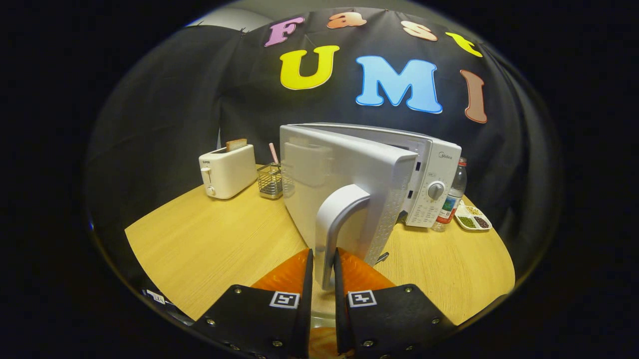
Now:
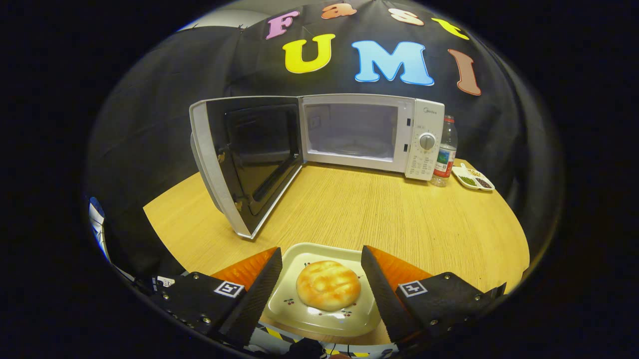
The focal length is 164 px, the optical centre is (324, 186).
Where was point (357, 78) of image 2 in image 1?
[358, 100]
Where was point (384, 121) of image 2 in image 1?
hidden
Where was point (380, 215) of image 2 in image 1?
hidden
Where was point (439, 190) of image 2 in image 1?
[438, 235]
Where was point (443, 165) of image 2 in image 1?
[446, 212]
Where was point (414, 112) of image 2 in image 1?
[428, 156]
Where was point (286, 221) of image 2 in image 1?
hidden
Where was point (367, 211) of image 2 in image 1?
hidden
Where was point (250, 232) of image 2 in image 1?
hidden
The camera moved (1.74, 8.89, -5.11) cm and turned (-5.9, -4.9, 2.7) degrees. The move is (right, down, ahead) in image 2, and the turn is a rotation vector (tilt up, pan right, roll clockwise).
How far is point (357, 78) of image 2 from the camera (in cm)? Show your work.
Same point in image 1: (358, 100)
Lens distortion: too large to triangulate
Estimated depth ≈ 56.9 cm
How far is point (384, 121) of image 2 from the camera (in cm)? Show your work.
Same point in image 1: hidden, so can't triangulate
Estimated depth ≈ 37.1 cm
